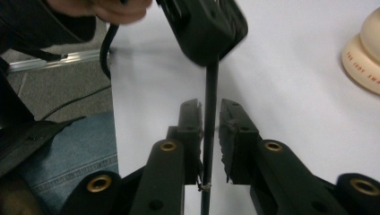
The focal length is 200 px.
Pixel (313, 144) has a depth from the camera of 19.0cm.
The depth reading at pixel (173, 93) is 23.1cm.
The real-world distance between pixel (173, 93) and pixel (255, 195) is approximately 17.2cm.
